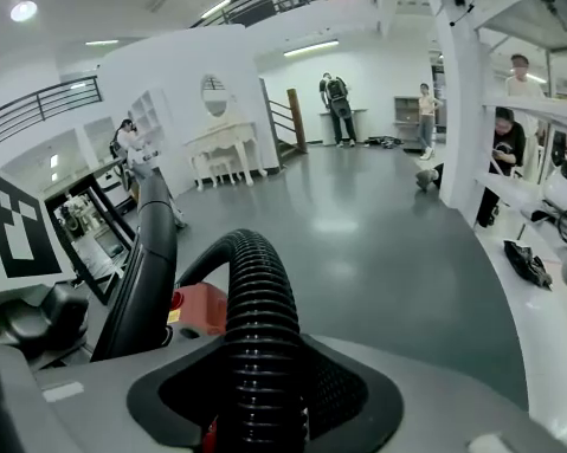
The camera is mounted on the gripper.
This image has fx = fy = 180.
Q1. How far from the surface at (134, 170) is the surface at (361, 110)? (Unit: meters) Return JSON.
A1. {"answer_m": 4.762}

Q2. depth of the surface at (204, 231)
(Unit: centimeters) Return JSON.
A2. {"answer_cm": 143.7}

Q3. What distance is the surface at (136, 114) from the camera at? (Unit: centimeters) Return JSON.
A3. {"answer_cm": 253.1}

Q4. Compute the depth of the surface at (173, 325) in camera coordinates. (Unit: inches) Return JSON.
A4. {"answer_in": 5.7}

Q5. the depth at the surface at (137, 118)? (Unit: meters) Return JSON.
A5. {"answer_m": 2.570}

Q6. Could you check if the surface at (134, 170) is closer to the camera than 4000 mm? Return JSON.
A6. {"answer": true}

